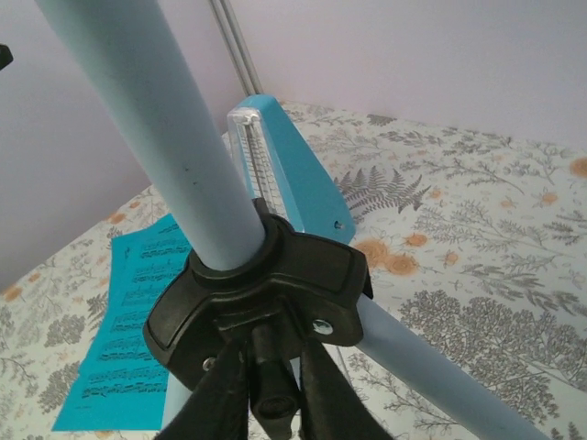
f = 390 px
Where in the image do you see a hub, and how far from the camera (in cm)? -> [264, 285], 9.5 cm
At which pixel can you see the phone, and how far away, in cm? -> There isn't a phone in this view.
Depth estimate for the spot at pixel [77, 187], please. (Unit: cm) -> 71.2 cm
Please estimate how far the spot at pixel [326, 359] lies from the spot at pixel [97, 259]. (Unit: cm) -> 62.5 cm
